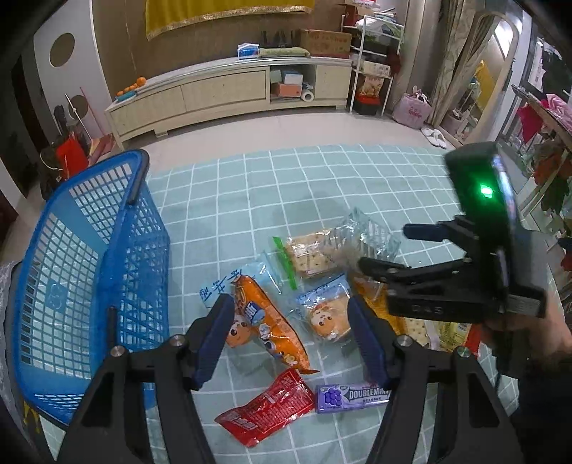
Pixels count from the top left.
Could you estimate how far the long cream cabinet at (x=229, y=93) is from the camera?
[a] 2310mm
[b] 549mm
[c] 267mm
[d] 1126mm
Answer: [d] 1126mm
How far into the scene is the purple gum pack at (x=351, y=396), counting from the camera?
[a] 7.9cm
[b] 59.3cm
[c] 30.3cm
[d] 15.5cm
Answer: [d] 15.5cm
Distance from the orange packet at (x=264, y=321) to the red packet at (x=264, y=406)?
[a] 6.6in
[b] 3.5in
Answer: [b] 3.5in
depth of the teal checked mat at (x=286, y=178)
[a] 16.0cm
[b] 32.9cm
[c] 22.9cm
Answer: [b] 32.9cm
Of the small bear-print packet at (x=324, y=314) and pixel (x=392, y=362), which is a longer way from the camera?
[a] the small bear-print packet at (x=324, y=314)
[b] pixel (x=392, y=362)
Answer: [a] the small bear-print packet at (x=324, y=314)
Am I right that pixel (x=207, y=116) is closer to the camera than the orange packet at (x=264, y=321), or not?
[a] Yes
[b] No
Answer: [b] No
